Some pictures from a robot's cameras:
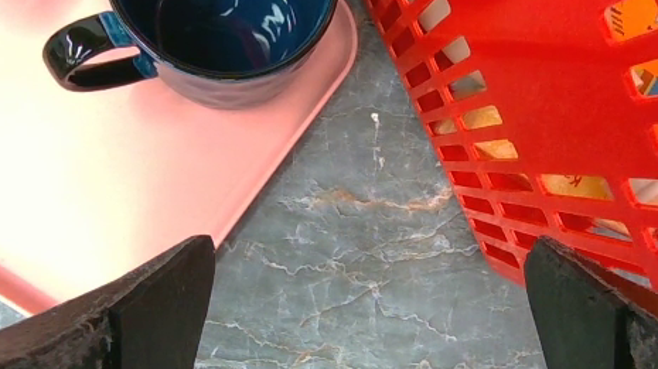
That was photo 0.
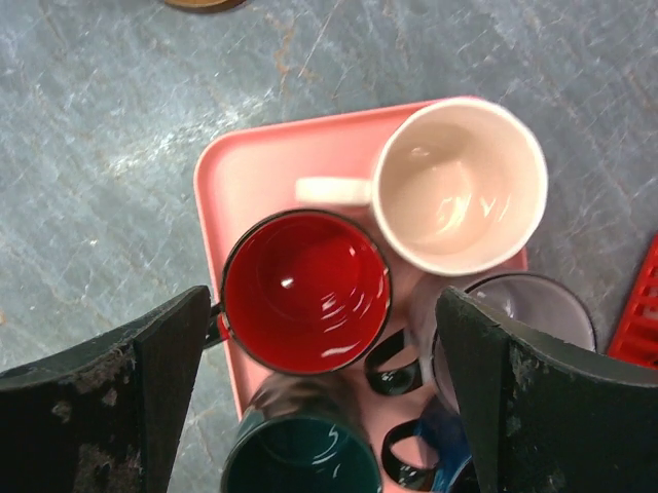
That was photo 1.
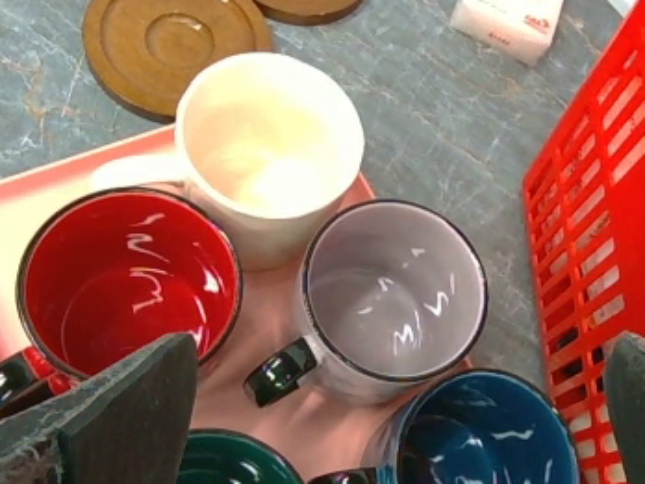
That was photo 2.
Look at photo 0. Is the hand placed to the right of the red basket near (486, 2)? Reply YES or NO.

NO.

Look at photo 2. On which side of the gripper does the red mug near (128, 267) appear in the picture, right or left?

Left.

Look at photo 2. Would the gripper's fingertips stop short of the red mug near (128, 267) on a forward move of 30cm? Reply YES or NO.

NO.

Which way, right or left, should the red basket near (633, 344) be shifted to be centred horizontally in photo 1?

Left.

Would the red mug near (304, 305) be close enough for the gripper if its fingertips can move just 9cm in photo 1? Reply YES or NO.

NO.

